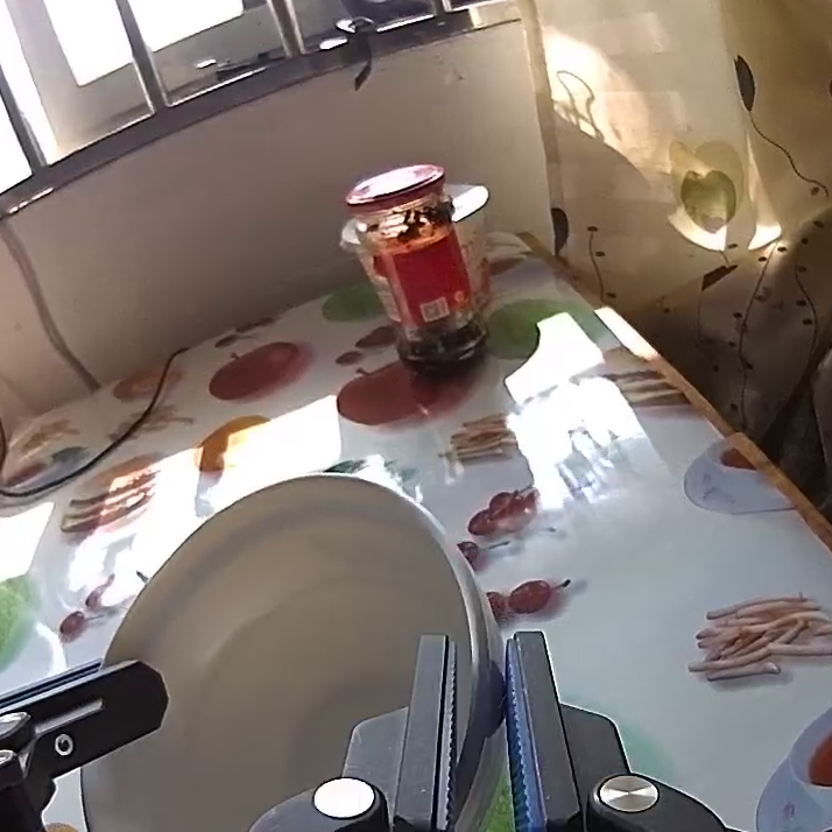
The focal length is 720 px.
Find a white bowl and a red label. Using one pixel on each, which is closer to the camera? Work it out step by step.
White bowl: at (279, 625), depth ≈ 16.9 cm
Red label: at (427, 277), depth ≈ 44.4 cm
Depths: 16.9 < 44.4
Closer to the camera: white bowl
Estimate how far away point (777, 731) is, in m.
0.233
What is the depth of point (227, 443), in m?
0.494
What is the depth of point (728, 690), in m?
0.253
